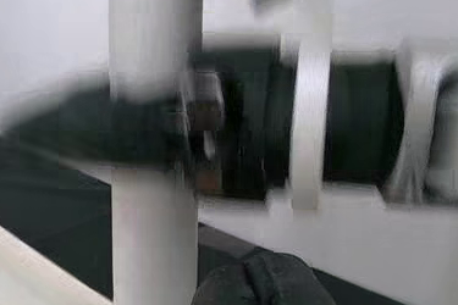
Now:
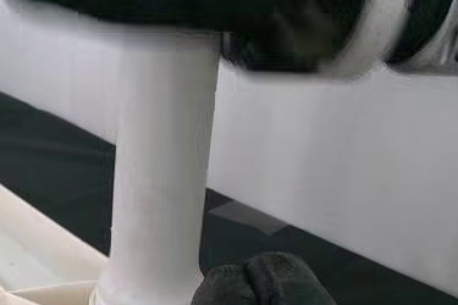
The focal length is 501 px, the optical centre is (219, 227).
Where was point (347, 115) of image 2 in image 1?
hidden
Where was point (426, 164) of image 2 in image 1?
hidden
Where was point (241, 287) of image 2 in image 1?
on the gripper
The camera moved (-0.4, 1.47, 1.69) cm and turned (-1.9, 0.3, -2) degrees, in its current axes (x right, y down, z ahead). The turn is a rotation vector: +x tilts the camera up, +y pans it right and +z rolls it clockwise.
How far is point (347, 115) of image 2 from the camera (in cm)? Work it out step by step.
In image 1: hidden, so can't triangulate
Depth by eye ≈ 37.7 cm
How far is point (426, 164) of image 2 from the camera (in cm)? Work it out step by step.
In image 1: hidden, so can't triangulate
Depth by eye ≈ 35.3 cm
